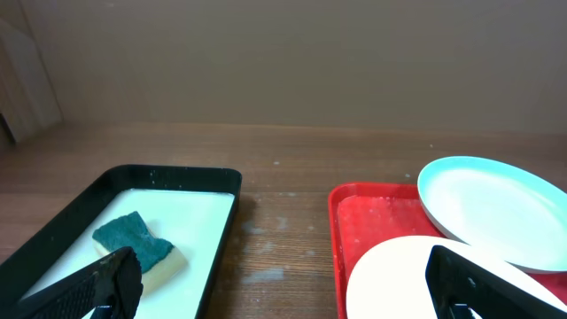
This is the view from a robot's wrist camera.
If the camera turned toward the white plate at pixel (x=493, y=206) and badly overshot, from which edge of the view would the white plate at pixel (x=493, y=206) leave, right or left?
A. right
B. left
Answer: B
If I pad the canvas so the white plate at pixel (x=493, y=206) ends up centred, which side needs no padding, right or left?
A. left
B. right
Answer: A
